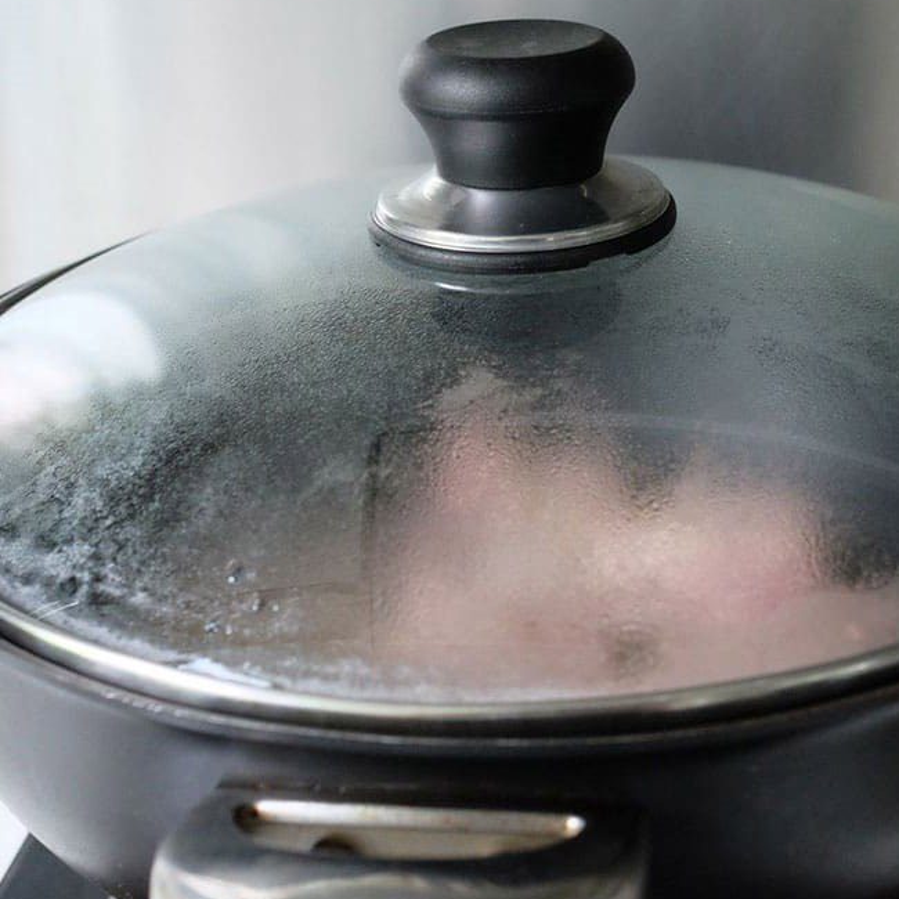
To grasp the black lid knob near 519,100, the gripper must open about 2 inches.
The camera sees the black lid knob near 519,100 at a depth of 18 inches.
